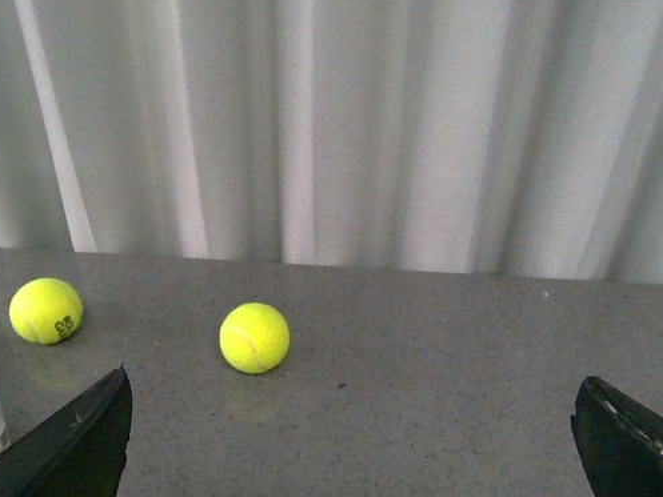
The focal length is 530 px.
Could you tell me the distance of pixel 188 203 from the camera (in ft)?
2.222

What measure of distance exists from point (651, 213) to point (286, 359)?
19.90 inches

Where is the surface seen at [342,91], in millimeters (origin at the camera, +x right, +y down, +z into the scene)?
(11, -177, 607)

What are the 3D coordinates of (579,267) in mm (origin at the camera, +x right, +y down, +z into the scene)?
(322, 25, 706)

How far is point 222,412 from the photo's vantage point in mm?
468

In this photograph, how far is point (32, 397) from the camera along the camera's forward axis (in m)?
0.471

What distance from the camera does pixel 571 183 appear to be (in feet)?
2.162

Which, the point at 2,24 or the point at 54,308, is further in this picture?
the point at 2,24

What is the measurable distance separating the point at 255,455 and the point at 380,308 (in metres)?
0.256

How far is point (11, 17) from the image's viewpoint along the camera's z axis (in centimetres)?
56.9

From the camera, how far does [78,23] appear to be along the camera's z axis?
1.868 feet

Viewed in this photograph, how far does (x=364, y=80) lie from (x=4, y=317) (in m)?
0.492

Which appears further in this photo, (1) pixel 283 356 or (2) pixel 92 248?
(2) pixel 92 248

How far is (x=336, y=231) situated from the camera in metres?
0.701

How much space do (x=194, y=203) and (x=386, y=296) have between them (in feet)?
0.885

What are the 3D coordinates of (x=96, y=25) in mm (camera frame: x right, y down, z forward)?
(-260, -247, 580)

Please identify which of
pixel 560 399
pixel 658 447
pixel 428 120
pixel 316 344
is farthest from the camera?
pixel 428 120

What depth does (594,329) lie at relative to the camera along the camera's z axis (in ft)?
2.008

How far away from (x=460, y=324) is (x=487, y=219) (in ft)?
0.553

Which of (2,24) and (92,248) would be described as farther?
(92,248)

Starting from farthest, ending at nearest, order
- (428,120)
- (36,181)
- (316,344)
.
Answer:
(36,181) → (428,120) → (316,344)

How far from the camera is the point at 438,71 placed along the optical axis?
23.56 inches

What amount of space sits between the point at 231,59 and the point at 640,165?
19.85 inches
